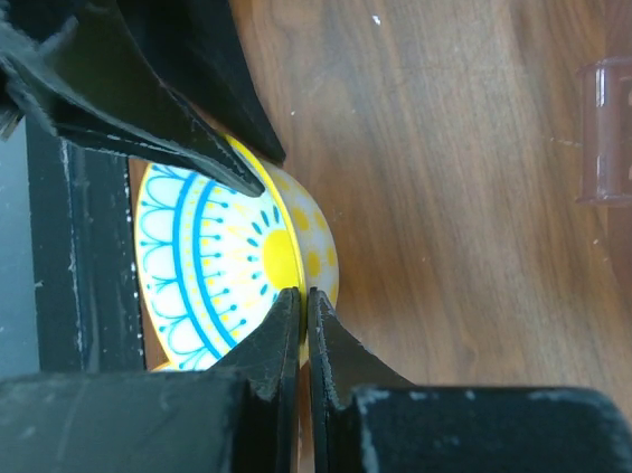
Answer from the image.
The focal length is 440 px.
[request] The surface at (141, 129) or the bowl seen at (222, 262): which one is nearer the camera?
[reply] the surface at (141, 129)
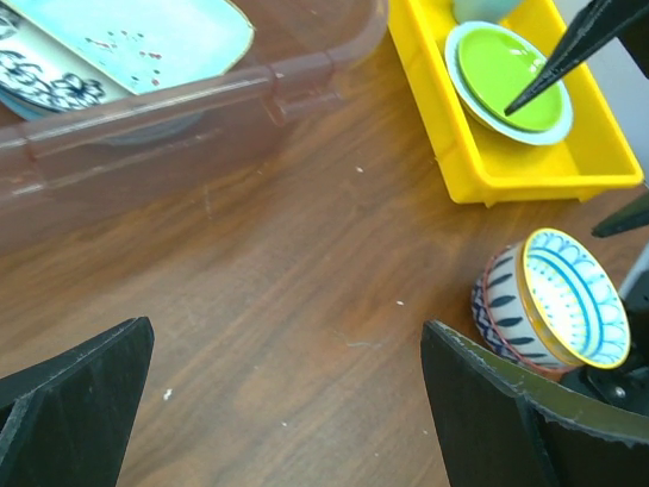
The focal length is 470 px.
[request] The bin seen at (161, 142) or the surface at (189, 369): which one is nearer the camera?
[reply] the bin seen at (161, 142)
